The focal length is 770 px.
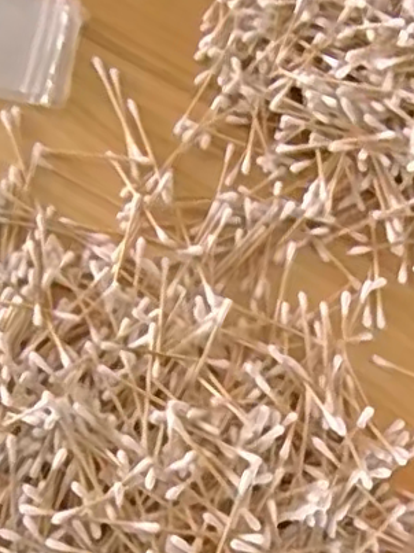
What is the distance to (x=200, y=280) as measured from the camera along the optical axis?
1.487ft

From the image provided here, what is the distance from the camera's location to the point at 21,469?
40.1cm

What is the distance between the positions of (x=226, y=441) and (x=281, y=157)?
179mm

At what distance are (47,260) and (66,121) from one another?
0.306ft

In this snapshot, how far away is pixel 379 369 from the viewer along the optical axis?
1.544 ft

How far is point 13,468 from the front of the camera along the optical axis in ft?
1.313

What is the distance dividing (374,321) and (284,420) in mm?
91

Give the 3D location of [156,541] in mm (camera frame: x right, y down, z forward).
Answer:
(-26, 137, 396)

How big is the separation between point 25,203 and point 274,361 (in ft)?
0.581

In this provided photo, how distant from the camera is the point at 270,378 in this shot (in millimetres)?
448

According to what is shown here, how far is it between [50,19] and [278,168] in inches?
6.77

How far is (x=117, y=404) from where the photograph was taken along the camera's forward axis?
42.4cm

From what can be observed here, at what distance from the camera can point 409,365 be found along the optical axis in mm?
474

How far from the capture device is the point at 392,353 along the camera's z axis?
0.474m

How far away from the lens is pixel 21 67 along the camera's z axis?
0.481m

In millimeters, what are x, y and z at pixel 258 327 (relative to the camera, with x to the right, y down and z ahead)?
(30, 30, 461)

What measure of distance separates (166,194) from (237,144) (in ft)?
0.183

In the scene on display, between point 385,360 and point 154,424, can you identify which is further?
point 385,360

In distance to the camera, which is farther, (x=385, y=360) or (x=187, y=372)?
(x=385, y=360)

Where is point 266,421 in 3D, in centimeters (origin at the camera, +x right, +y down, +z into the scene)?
(3.2, 8.0, 42.3)
